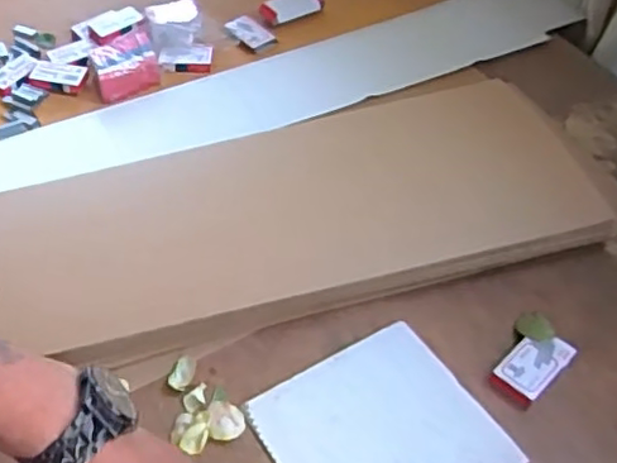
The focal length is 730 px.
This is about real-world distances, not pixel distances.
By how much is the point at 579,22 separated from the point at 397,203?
46.0cm

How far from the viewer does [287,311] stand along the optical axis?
675mm

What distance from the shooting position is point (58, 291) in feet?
2.026

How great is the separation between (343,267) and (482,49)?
0.425 m

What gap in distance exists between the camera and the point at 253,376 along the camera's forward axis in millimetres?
656

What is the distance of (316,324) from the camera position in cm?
70.0

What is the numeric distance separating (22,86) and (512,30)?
2.054 feet

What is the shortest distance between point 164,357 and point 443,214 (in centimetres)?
29.5

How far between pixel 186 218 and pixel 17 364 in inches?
13.99

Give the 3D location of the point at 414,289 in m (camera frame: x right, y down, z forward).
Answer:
(0.092, 0.054, 0.723)

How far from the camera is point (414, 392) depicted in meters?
0.655

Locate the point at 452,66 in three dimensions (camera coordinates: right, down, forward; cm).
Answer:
(16.7, -20.4, 94.8)

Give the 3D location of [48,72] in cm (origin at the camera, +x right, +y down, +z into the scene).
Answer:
(-32.7, -20.0, 87.0)

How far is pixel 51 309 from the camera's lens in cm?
60.5

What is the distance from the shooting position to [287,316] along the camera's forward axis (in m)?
0.681

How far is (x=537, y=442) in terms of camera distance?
63.9cm

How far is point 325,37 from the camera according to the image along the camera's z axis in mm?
985
